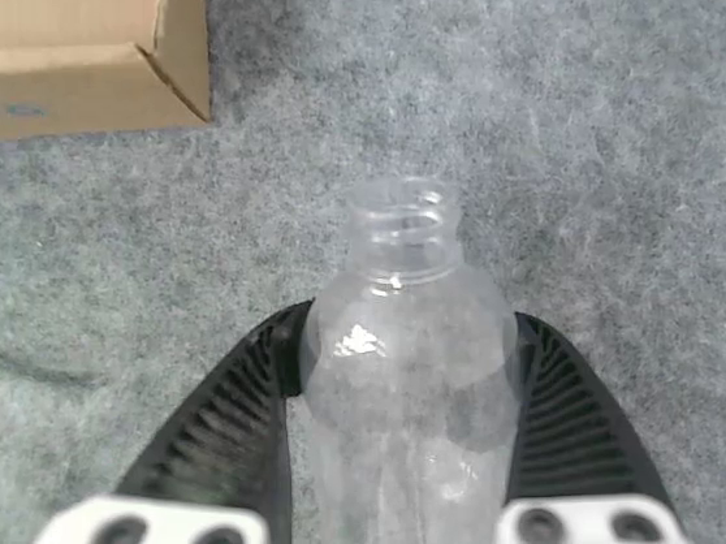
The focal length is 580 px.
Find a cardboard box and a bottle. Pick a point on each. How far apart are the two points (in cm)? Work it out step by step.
Cardboard box: at (106, 48), depth ~ 12.7 cm
Bottle: at (411, 371), depth ~ 12.8 cm
Difference across the image ~ 9.6 cm
Depth difference = 12.8 - 12.7 = 0.1 cm
Total distance = sqrt(difference across the image**2 + depth difference**2) = sqrt(9.6**2 + 0.1**2) = 9.6 cm
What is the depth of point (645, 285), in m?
0.196
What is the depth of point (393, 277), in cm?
13.9
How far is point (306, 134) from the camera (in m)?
0.190
